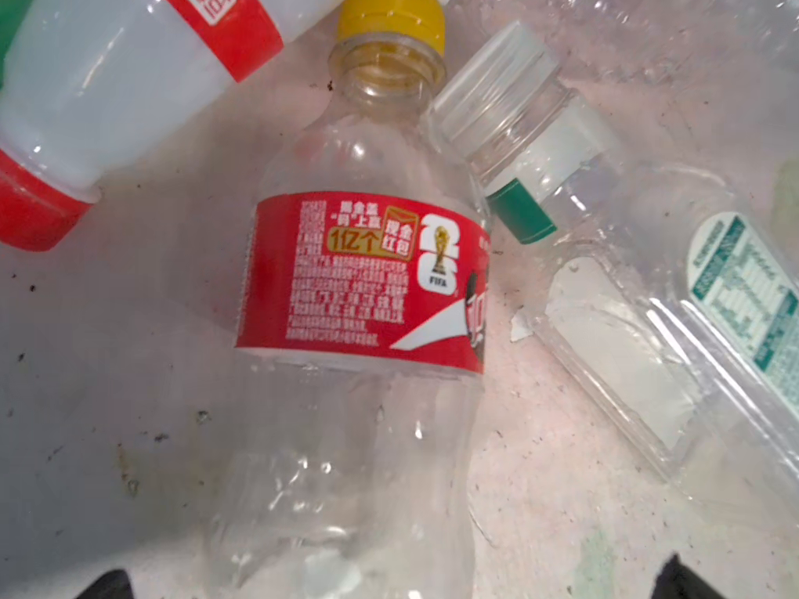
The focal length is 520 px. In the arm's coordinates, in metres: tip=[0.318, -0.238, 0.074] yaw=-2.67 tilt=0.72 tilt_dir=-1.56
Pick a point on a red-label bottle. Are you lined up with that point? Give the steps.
Red-label bottle: pixel (362, 286)
Going straight down, the gripper lands at: (302, 509)
Offset right in the picture ~ -0.003 m
Offset up in the picture ~ 0.052 m
Picture right, in the arm's axes = (cos(yaw), sin(yaw)) = (cos(-2.67), sin(-2.67)) = (-0.891, -0.454)
Picture up, in the arm's axes = (-sin(yaw), cos(yaw)) = (0.454, -0.891)
Move = offset right * picture right + offset up * picture up = -0.003 * (-0.891, -0.454) + 0.052 * (0.454, -0.891) = (0.026, -0.045) m
New position = tip + move = (0.318, -0.238) + (0.026, -0.045) = (0.344, -0.283) m
Length of the move = sqrt(0.026**2 + (-0.045)**2) = 0.052 m
Lined up (within 0.02 m)? 0.052 >= 0.02, so no
